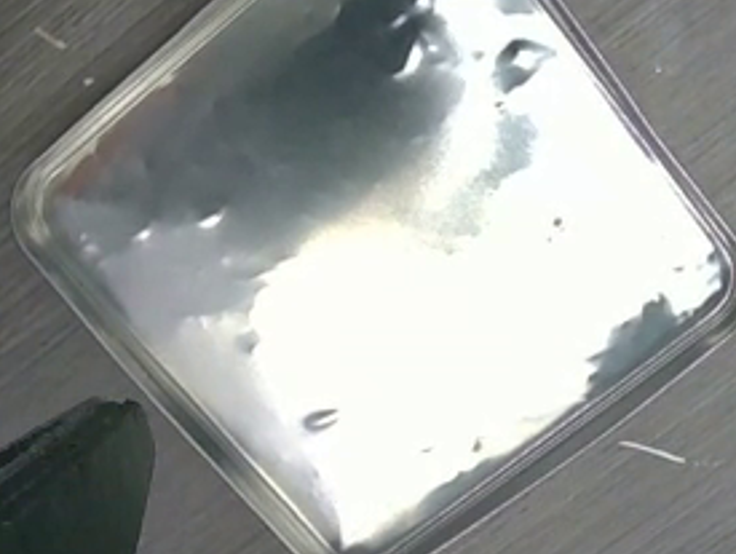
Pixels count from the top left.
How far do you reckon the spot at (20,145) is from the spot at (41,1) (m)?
0.047m.
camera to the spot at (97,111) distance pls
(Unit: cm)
34.6cm.
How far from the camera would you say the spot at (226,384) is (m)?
0.368m.
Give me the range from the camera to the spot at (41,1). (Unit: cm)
34.6cm.
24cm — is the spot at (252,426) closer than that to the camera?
No.
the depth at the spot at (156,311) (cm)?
36.4cm.
